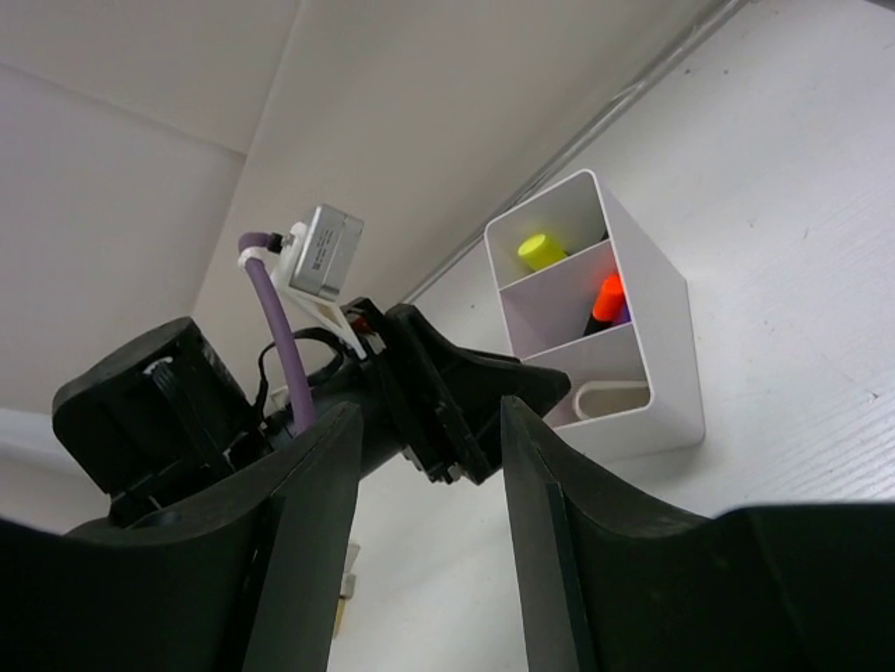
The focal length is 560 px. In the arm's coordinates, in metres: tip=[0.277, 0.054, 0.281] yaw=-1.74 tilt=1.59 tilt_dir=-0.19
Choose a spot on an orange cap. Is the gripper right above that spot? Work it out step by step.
Orange cap: at (610, 300)
Where the gripper would land: (802, 607)
Offset right in the picture ≈ -0.018 m
Offset up in the picture ≈ 0.178 m
Picture right, in the arm's axes = (cos(yaw), sin(yaw)) = (cos(-1.74), sin(-1.74)) = (-0.168, -0.986)
Picture up, in the arm's axes = (-sin(yaw), cos(yaw)) = (0.986, -0.168)
Move = offset right × picture right + offset up × picture up = -0.018 × (-0.168, -0.986) + 0.178 × (0.986, -0.168) = (0.179, -0.012) m
Target = tip + move = (0.277, 0.054) + (0.179, -0.012) = (0.456, 0.042) m
Length of the move = √(0.179² + (-0.012)²) = 0.179 m
Lined up (within 0.02 m)? 0.179 ≥ 0.02, so no
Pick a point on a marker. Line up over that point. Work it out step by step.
Marker: at (539, 251)
Where the gripper would land: (802, 607)
Offset right in the picture ≈ -0.049 m
Offset up in the picture ≈ 0.234 m
Picture right, in the arm's axes = (cos(yaw), sin(yaw)) = (cos(-1.74), sin(-1.74)) = (-0.168, -0.986)
Picture up, in the arm's axes = (-sin(yaw), cos(yaw)) = (0.986, -0.168)
Move = offset right × picture right + offset up × picture up = -0.049 × (-0.168, -0.986) + 0.234 × (0.986, -0.168) = (0.239, 0.009) m
Target = tip + move = (0.277, 0.054) + (0.239, 0.009) = (0.516, 0.063) m
Length of the move = √(0.239² + 0.009²) = 0.239 m
Lined up before moving (within 0.02 m)? 0.239 ≥ 0.02, so no
